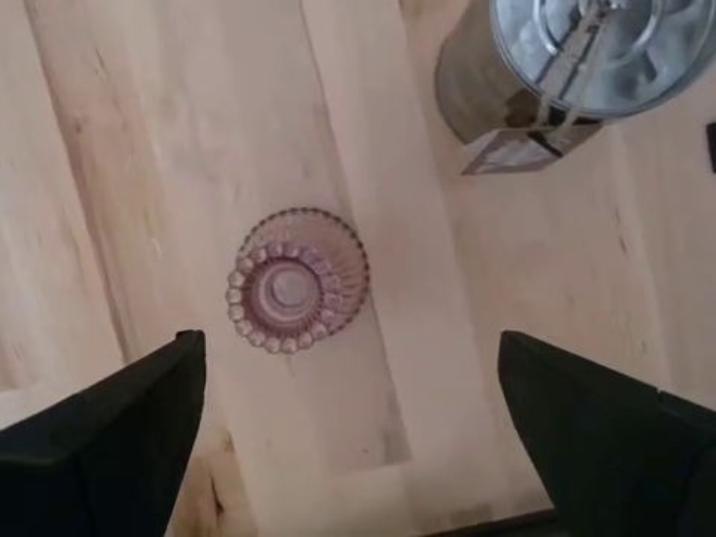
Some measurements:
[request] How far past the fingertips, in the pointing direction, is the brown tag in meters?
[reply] approximately 0.087 meters
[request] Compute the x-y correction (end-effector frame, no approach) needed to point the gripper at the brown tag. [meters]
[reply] 0.064 meters right, 0.037 meters up
